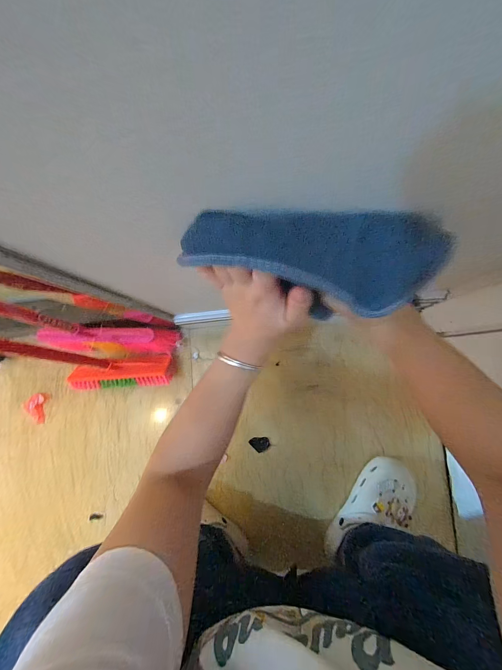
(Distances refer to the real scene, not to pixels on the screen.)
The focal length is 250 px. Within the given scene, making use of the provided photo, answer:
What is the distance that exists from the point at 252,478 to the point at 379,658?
433 millimetres

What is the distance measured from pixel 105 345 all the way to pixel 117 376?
3.13 inches

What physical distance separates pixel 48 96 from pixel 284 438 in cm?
77.2

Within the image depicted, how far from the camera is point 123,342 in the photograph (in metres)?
0.590

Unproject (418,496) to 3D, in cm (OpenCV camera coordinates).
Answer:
(35.4, 34.2, 53.8)

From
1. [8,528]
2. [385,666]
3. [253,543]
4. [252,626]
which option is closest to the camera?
[385,666]

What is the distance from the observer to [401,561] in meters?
0.353

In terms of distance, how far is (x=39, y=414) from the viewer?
2.127 ft

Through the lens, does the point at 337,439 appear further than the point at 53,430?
No

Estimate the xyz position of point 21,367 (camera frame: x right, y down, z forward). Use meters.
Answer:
(-0.618, 0.088, 0.674)

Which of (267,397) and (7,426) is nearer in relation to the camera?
(267,397)

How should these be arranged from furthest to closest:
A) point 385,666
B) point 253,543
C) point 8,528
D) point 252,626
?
point 8,528, point 253,543, point 252,626, point 385,666

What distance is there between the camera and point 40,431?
0.656 meters

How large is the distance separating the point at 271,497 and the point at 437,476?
349mm

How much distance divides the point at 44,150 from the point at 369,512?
2.919 ft

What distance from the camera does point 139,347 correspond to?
0.612 metres

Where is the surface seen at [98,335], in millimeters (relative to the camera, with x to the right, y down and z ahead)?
(-333, 1, 548)

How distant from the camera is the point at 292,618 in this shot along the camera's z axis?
22.7cm

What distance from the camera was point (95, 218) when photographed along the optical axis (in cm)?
55.8

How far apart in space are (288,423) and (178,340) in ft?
1.084

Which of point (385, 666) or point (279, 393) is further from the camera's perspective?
point (279, 393)

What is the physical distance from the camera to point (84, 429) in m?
0.650

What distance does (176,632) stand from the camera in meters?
0.192
